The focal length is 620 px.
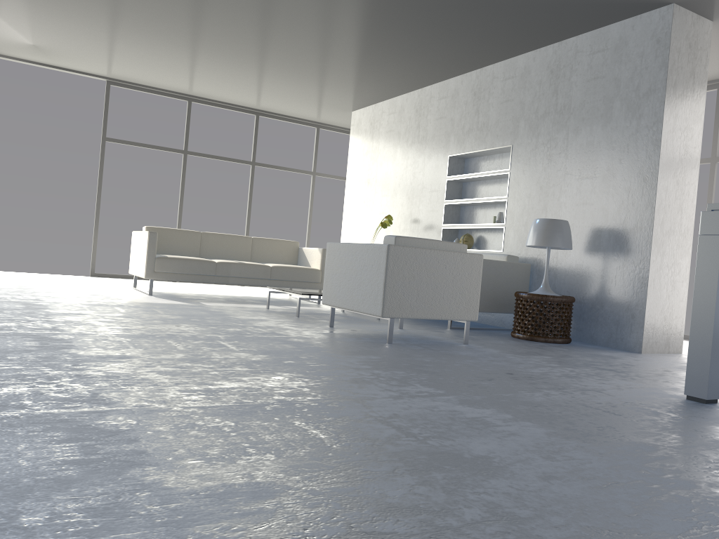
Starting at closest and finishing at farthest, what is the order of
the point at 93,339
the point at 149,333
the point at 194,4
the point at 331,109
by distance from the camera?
1. the point at 93,339
2. the point at 149,333
3. the point at 194,4
4. the point at 331,109

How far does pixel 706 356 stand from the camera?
2.63 meters

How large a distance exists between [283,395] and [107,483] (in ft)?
3.02

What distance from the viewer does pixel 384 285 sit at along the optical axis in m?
3.69

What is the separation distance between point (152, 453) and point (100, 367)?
1.02 metres

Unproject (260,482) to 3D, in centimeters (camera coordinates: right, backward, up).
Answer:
(-20, -127, -44)

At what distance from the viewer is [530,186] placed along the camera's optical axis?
5.48 meters

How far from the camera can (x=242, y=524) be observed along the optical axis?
107 cm

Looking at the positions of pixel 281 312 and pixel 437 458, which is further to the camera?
pixel 281 312

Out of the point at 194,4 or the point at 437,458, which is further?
the point at 194,4

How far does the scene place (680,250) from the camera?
4.60 metres

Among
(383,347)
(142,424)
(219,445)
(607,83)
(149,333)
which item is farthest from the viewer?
(607,83)

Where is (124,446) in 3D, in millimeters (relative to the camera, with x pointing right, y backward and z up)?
(-538, -1426, -404)

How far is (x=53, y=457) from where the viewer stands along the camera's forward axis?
131 centimetres

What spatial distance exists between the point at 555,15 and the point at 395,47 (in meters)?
1.54

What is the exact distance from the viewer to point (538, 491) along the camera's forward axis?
136 centimetres

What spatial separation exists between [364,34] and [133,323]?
3.35 meters

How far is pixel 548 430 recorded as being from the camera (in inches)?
75.8

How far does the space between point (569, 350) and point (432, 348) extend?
1.14m

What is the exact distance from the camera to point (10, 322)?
3.23 meters

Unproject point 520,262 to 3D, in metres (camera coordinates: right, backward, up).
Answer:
(1.38, -5.32, 0.06)

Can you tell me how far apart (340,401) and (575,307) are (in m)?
3.41

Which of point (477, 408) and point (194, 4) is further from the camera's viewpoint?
point (194, 4)
